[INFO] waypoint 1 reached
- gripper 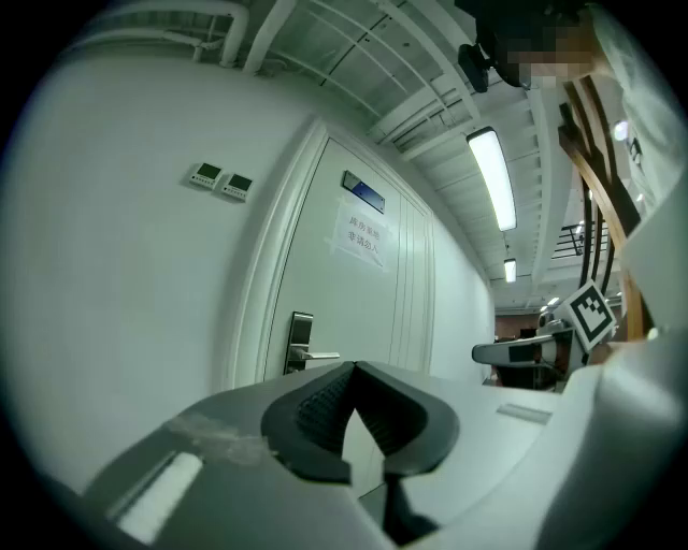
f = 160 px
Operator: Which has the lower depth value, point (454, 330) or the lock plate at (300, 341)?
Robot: The lock plate at (300, 341).
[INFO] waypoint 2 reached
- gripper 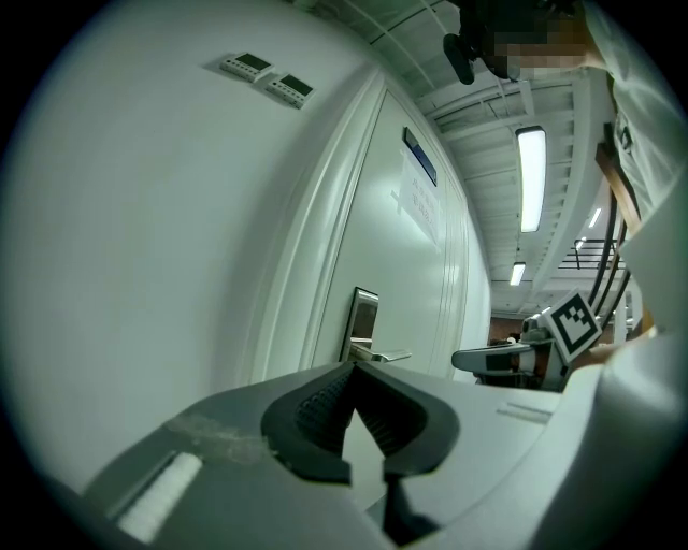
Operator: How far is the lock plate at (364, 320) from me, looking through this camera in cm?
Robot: Approx. 32.6cm.
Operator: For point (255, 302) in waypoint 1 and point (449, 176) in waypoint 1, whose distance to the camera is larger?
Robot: Point (449, 176) in waypoint 1.
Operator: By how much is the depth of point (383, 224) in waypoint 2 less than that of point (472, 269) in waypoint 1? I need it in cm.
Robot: 140.2cm.
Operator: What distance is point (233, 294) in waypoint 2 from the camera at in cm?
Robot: Approx. 17.7cm.
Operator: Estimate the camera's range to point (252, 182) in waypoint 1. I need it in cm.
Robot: Approx. 44.1cm.
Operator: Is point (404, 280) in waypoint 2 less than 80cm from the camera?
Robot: Yes.
